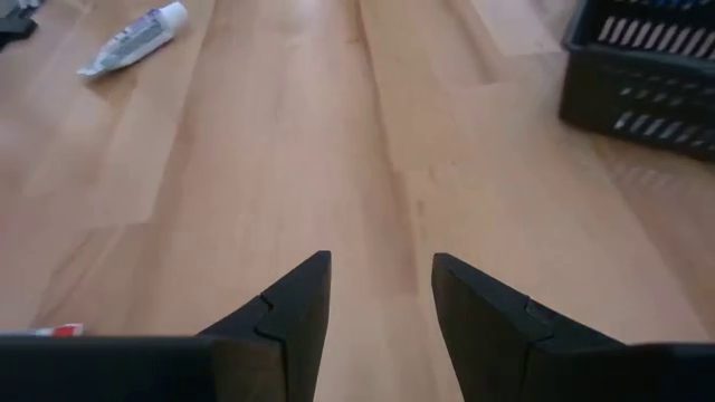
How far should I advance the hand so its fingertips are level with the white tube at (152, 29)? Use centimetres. 22.9 centimetres
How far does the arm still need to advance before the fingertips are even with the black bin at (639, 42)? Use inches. 6.4 inches
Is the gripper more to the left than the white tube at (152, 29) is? No
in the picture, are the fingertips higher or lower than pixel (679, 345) Higher
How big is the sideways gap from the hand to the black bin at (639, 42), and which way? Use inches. Right 6.9 inches
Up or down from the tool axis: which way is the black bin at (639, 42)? Up
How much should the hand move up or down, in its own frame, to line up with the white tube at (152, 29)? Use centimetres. Up 8.6 centimetres
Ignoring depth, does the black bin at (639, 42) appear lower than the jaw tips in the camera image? No
